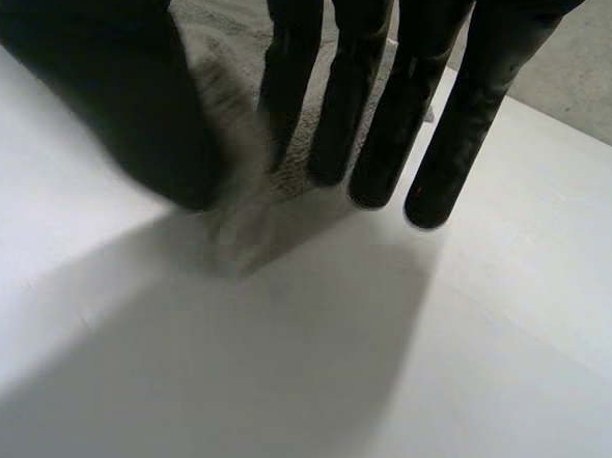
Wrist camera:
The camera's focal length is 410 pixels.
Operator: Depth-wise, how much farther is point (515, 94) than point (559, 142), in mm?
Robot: 104mm.
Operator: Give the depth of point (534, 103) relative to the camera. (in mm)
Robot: 592mm.
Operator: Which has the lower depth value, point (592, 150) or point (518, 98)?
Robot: Point (592, 150).
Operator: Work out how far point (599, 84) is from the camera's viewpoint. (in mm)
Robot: 551mm.
